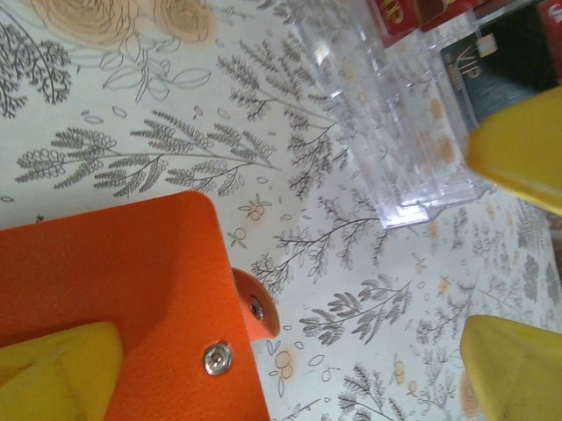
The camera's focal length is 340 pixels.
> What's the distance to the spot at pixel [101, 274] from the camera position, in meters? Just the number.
0.09
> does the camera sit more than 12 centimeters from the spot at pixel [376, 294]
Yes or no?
Yes
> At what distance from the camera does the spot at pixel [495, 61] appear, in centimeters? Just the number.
21
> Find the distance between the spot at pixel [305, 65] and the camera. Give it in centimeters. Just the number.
21
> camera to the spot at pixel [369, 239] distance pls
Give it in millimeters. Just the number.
223
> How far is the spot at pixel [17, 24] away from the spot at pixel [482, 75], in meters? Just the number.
0.24
